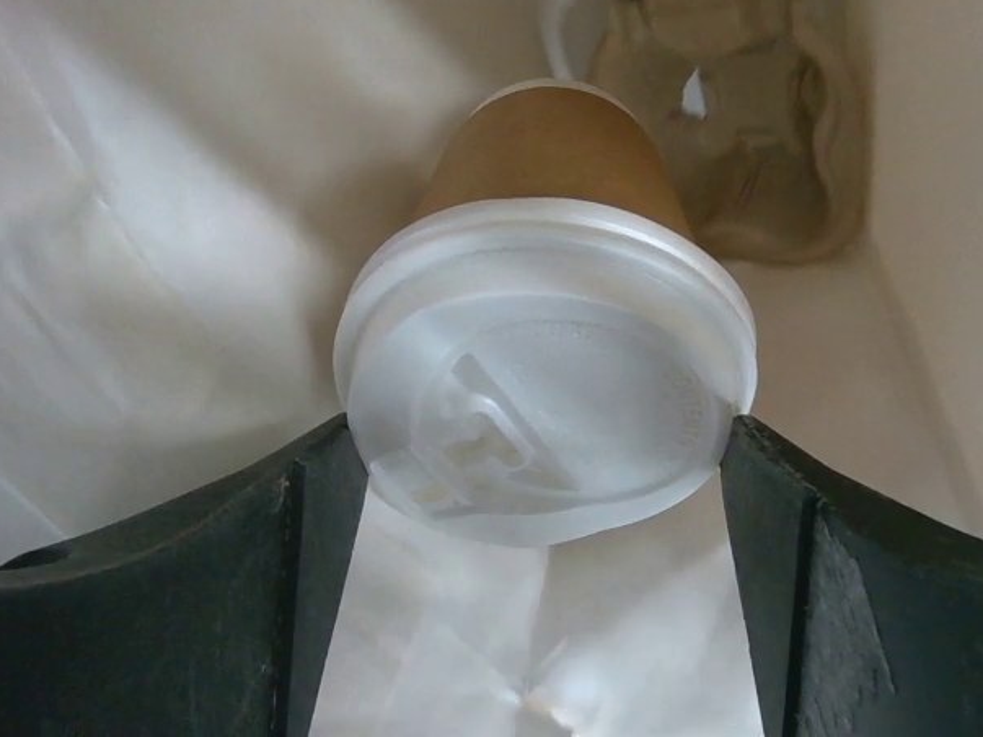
i need the depth for the white lid at pixel (548, 366)
Round it.
=> 13 cm.
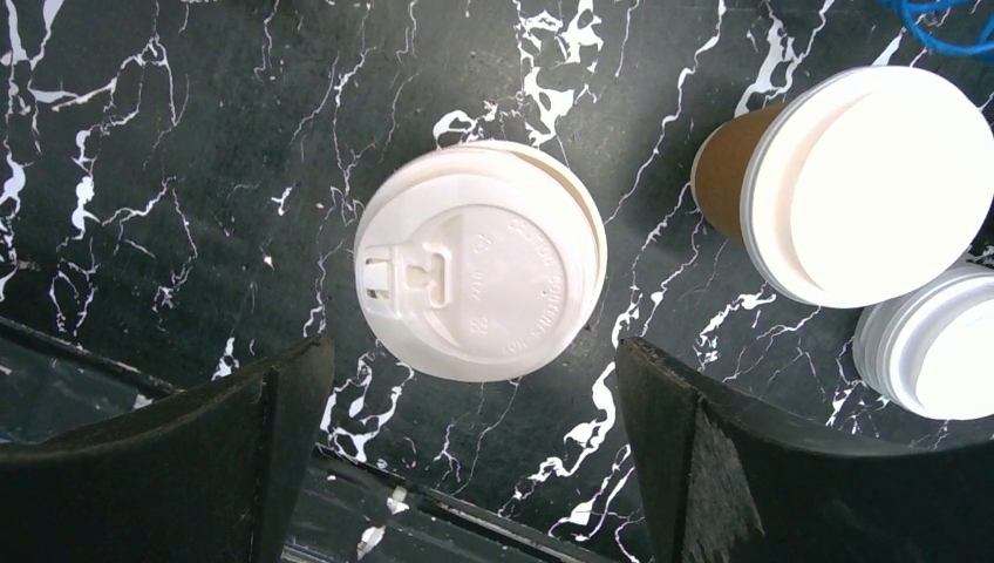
i need the depth for the lid at pixel (477, 249)
Round it.
=> 17 cm.
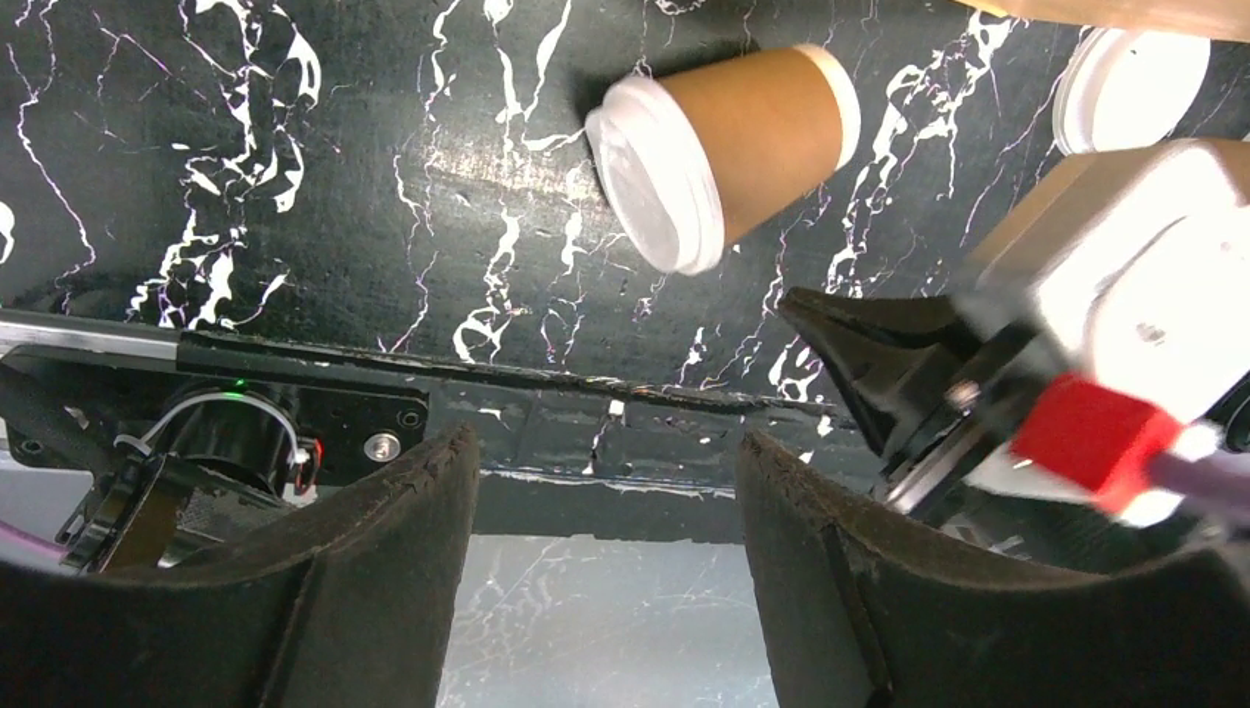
i need the depth for the cup at pixel (723, 139)
Round it.
=> 25 cm.
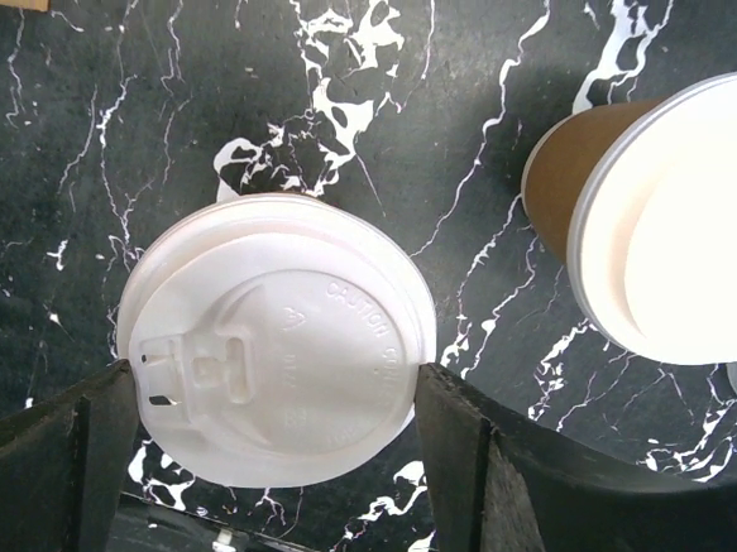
i need the depth for the white lid at pixel (278, 322)
Round it.
=> 14 cm.
